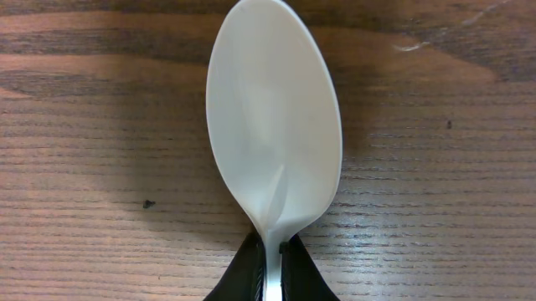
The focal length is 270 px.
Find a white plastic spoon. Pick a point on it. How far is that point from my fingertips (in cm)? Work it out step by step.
Where the fingertips would meet: pixel (267, 247), depth ≈ 9.5 cm
White plastic spoon: pixel (274, 117), depth ≈ 7.9 cm
Ahead = object depth − fingertip depth = 7.9 − 9.5 = -1.6 cm
Right of the fingertips ≈ 0.2 cm
Down from the fingertips ≈ -4.3 cm
Straight-line distance = √(ahead² + right² + down²) = √((-1.6)² + 0.2² + (-4.3)²) = 4.6 cm
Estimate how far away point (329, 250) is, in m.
0.096
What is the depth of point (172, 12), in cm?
7.2
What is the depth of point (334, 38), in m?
0.072
